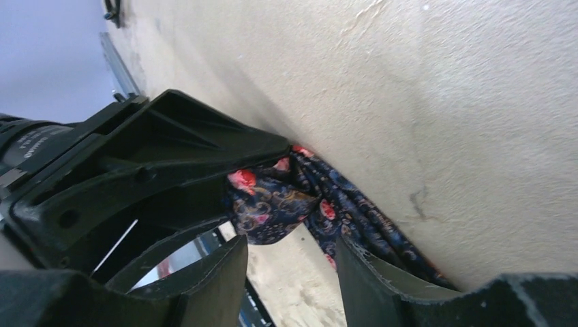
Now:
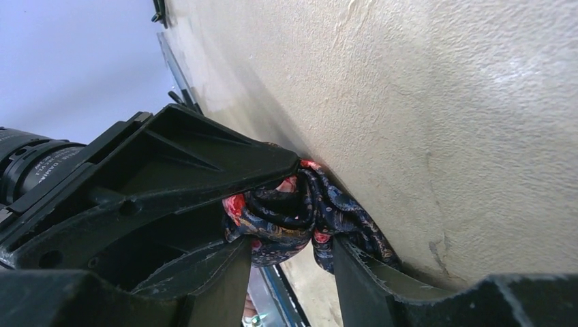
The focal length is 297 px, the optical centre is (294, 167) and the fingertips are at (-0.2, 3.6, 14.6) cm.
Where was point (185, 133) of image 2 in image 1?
[182, 117]
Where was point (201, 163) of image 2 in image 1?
[203, 142]
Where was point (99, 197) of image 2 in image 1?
[111, 164]
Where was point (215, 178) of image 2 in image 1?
[220, 154]
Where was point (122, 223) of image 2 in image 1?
[135, 190]
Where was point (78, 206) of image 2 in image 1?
[90, 172]
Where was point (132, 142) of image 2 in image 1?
[138, 119]
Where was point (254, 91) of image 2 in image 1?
[238, 88]
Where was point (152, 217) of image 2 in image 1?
[160, 187]
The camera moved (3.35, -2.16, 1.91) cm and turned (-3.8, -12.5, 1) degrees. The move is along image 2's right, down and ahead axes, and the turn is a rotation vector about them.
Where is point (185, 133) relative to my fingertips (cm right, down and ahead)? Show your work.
Same point in image 1: (182, 117)
Lens distortion: small
Corrected for the turn = (182, 117) rotated by (3.8, 12.5, -1) degrees = (250, 101)
Disparity in x = 250 - 185 = 65 px
Pixels from centre = 250 - 294 = -44 px
Depth = (focal length · move right - pixels from centre · move ahead) / disparity = (297 · 3.35 - (-44) · 1.91) / 65 = (994.95 - (-84.04)) / 65 = 1078.99 / 65 = 16.6 cm
Right of the camera = (x - centre x) · depth / focal length = (185 - 294) · 16.6 / 297 = -6.1 cm
Down from the camera = (y - centre y) · depth / focal length = (133 - 167) · 16.6 / 297 = -1.9 cm
From the fingertips = (right, down, depth) - fingertips = (-6.1, -1.9, 16.6) - (-0.2, 3.6, 14.6) = (-5.9, -5.5, 2.0) cm
Between the fingers? no
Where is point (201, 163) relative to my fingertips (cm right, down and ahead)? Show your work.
Same point in image 1: (203, 142)
Lens distortion: small
Corrected for the turn = (203, 142) rotated by (3.8, 12.5, -1) degrees = (269, 124)
Disparity in x = 269 - 201 = 68 px
Pixels from centre = 269 - 294 = -25 px
Depth = (focal length · move right - pixels from centre · move ahead) / disparity = (297 · 3.35 - (-25) · 1.91) / 68 = (994.95 - (-47.75)) / 68 = 1042.7 / 68 = 15.3 cm
Right of the camera = (x - centre x) · depth / focal length = (201 - 294) · 15.3 / 297 = -4.8 cm
Down from the camera = (y - centre y) · depth / focal length = (163 - 167) · 15.3 / 297 = -0.2 cm
From the fingertips = (right, down, depth) - fingertips = (-4.8, -0.2, 15.3) - (-0.2, 3.6, 14.6) = (-4.6, -3.8, 0.7) cm
Between the fingers? no
